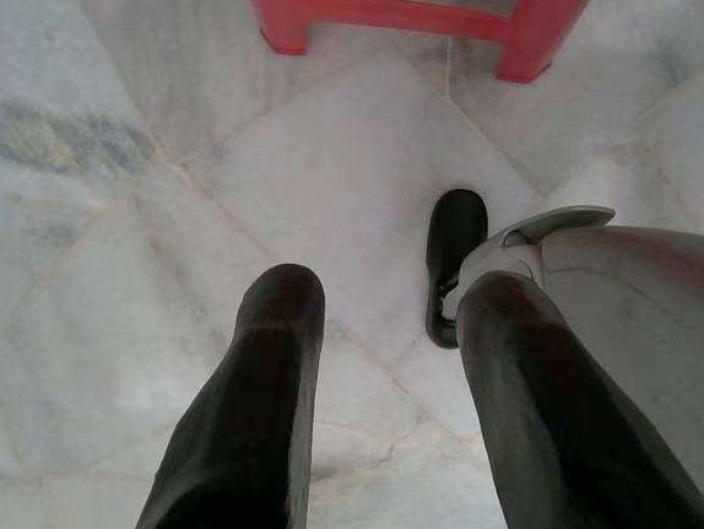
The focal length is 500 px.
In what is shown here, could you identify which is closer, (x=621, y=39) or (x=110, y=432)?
(x=621, y=39)

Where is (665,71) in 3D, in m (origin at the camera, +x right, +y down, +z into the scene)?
(0.375, -0.231, 0.589)

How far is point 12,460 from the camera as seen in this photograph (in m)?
0.737

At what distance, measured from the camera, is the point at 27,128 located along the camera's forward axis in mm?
665

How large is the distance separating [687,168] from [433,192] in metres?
0.311

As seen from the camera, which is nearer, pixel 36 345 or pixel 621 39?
pixel 621 39

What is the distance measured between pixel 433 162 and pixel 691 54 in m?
0.325

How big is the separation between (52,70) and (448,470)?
2.464ft

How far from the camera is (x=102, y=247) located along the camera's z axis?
0.677 m

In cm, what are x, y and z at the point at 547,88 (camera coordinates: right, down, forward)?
(23.8, -21.3, 60.0)

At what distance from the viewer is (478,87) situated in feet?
1.987

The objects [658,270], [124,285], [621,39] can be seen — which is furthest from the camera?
[124,285]

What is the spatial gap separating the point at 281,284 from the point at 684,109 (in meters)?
0.671

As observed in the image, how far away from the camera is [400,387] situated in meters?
0.663

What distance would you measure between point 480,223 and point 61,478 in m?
0.710

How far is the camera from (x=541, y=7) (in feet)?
1.366

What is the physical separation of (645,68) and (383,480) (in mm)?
626

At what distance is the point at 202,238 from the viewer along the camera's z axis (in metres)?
0.663

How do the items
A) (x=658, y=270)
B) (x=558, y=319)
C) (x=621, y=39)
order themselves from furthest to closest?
(x=621, y=39) > (x=658, y=270) > (x=558, y=319)

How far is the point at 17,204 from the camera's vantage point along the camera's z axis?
0.680 metres

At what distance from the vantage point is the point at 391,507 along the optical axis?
69.0cm

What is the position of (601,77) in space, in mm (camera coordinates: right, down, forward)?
(301, -225, 594)
